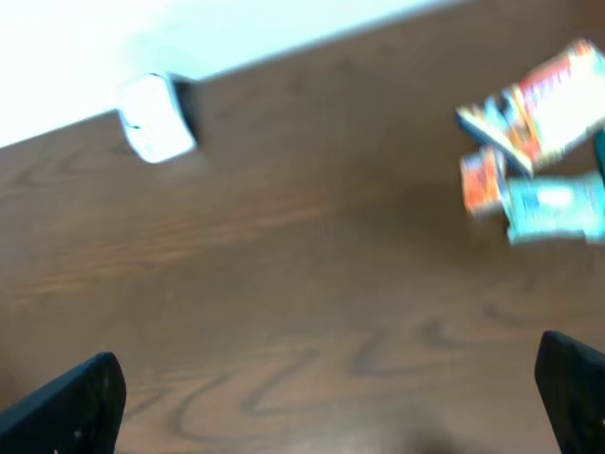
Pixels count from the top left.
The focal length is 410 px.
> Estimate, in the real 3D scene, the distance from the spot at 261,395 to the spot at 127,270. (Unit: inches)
10.9 inches
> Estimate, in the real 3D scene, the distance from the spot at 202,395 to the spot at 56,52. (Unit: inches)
22.5 inches
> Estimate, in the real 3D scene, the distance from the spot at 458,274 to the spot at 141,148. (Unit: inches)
19.9 inches
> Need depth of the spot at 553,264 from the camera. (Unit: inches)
19.0 inches
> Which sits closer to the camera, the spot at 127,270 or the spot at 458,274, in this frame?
the spot at 458,274
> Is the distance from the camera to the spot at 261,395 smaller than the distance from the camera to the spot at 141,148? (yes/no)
yes
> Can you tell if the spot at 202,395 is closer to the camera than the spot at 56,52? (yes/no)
yes
